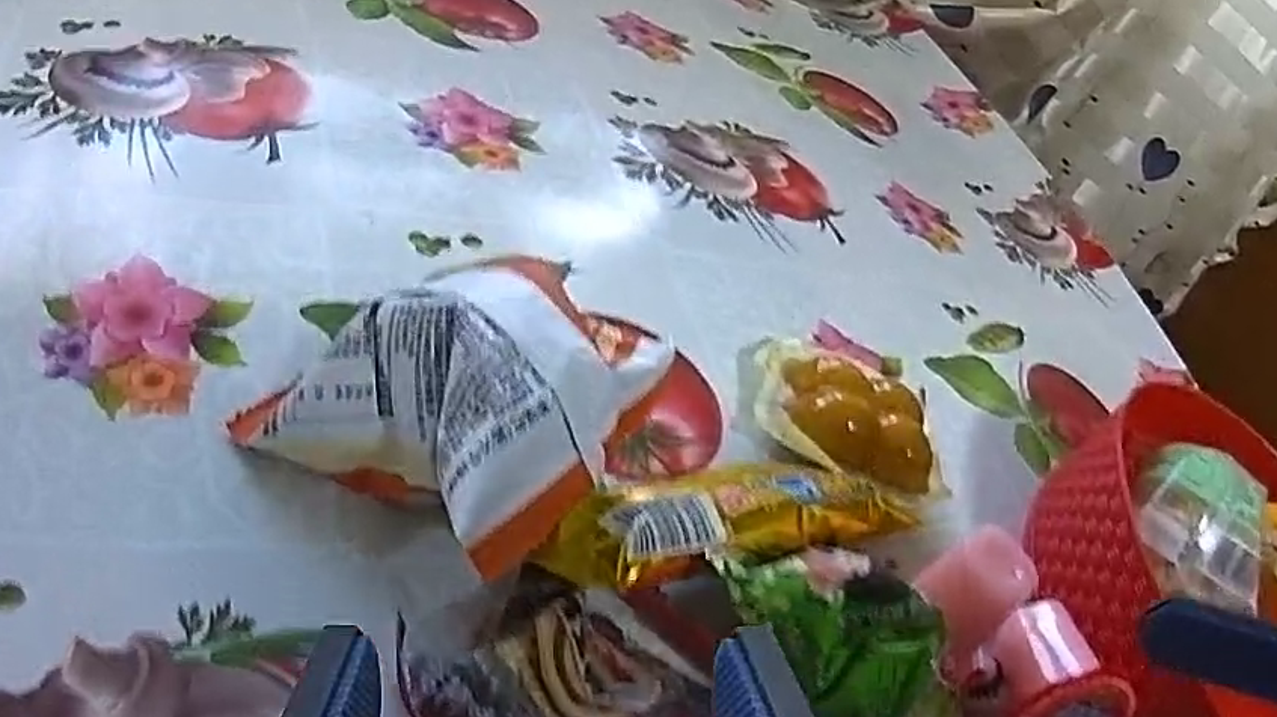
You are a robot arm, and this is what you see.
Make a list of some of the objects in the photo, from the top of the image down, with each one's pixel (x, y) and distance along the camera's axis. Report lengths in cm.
white orange snack bag: [483, 392], 18.5 cm
yellow snack packet: [624, 536], 20.4 cm
pink plastic bottle: [979, 582], 22.5 cm

